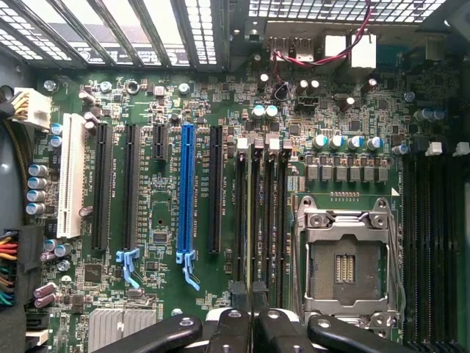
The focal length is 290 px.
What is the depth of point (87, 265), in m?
0.208
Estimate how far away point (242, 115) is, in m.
0.217
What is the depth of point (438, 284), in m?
0.211
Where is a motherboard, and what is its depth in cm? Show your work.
Location: (189, 185)
Endpoints: (29, 213), (414, 200)
Size in pixels = sqrt((414 - 29)^2 + (213 - 200)^2) = 385 px
True size ≈ 27.9 cm
Distance = focal length * true size / size in pixels = 290 * 27.9 / 385 = 21.0 cm
